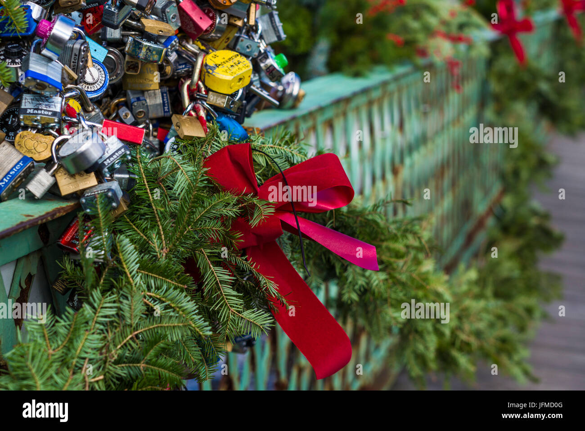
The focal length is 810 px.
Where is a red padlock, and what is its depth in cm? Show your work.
Position in the image: (123, 132)
Opposite edges: (101, 125), (144, 137)
Size in pixels = √((144 - 101)² + (137 - 125)²) = 45 px
True size ≈ 4.4 cm
Distance = focal length · true size / size in pixels = 810 · 4.4 / 45 = 79.2 cm
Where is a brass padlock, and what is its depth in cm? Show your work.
Position in the image: (74, 181)
Opposite edges: (56, 181), (97, 181)
Size in pixels = 97 - 56 = 41 px
True size ≈ 3.7 cm
Distance = focal length · true size / size in pixels = 810 · 3.7 / 41 = 73.1 cm
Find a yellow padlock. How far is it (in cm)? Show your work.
Position in the image: (226, 71)
Opposite edges: (201, 70), (251, 72)
Size in pixels = √((251 - 201)² + (72 - 70)²) = 50 px
True size ≈ 5.4 cm
Distance = focal length · true size / size in pixels = 810 · 5.4 / 50 = 87.5 cm
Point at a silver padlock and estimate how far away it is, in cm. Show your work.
Position in the image: (46, 173)
Opposite edges: (34, 197), (64, 136)
Size in pixels = √((64 - 34)² + (197 - 136)²) = 68 px
True size ≈ 6.3 cm
Distance = focal length · true size / size in pixels = 810 · 6.3 / 68 = 75.0 cm
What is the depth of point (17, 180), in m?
0.750
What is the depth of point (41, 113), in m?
0.750
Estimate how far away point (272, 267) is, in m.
0.826
